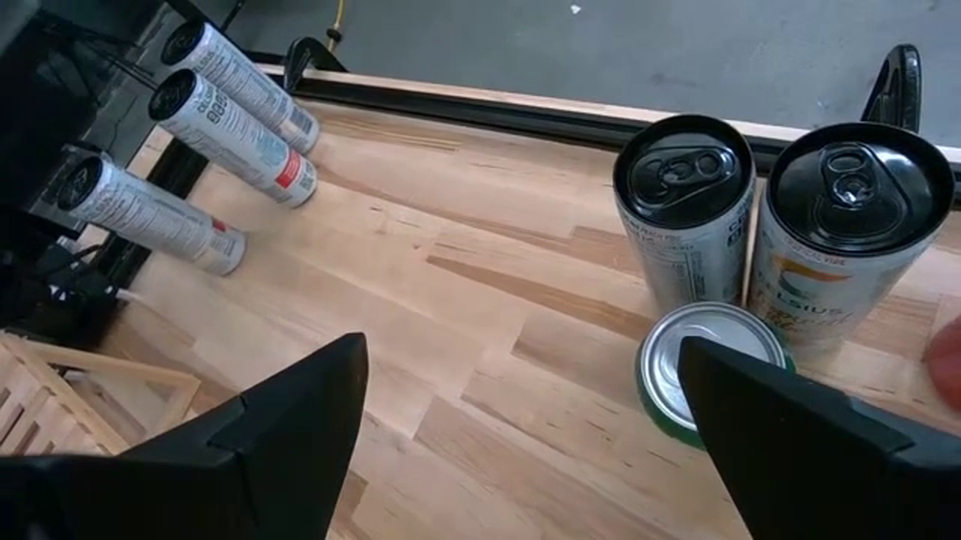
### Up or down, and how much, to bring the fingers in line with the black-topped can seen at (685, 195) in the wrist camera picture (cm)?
1.6 centimetres up.

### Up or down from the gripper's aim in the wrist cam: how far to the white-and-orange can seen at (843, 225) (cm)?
1.2 centimetres up.

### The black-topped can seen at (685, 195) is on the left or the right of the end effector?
Right.

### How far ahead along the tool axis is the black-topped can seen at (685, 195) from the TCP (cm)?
9.5 centimetres.

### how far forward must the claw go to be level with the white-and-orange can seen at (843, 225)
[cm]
6.5 centimetres.

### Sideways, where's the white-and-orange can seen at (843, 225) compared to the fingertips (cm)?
11.1 centimetres to the right.

